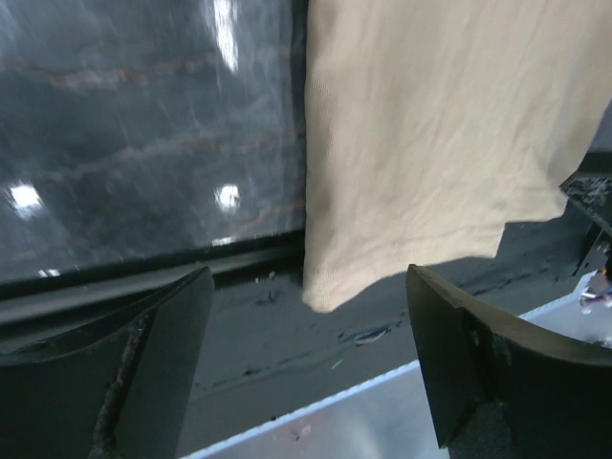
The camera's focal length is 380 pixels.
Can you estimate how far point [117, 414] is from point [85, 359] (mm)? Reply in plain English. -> The direct distance between point [85, 359] and point [117, 414] works out to 19mm.
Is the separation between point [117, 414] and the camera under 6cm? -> No.
